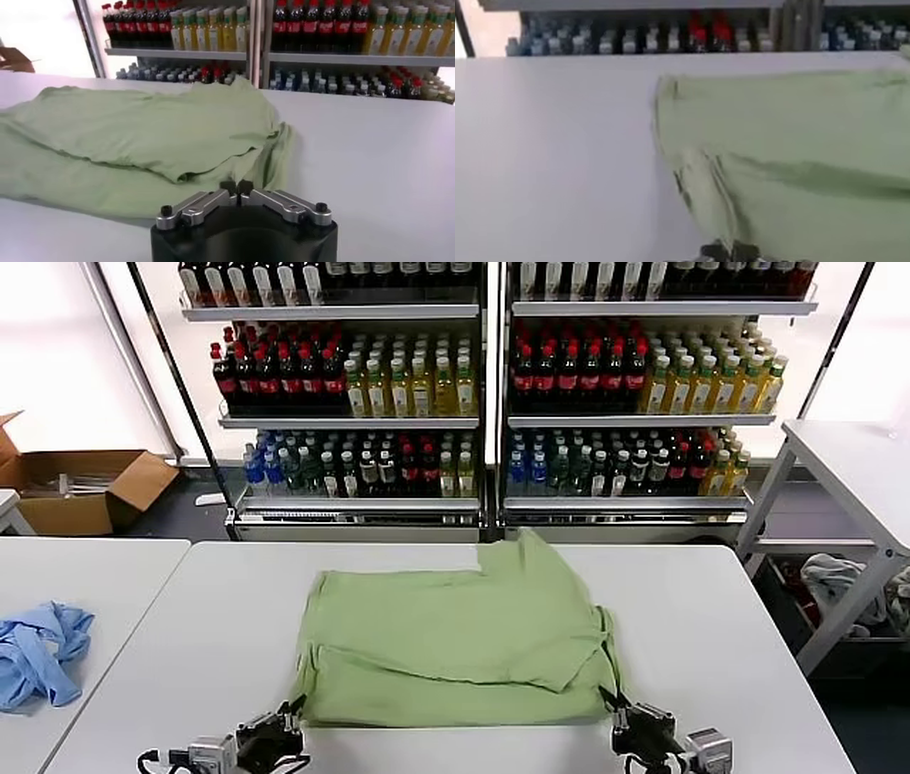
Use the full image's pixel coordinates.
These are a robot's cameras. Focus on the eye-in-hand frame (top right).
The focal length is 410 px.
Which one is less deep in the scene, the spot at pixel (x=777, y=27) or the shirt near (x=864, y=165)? shirt near (x=864, y=165)
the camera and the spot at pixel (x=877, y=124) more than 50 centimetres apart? no
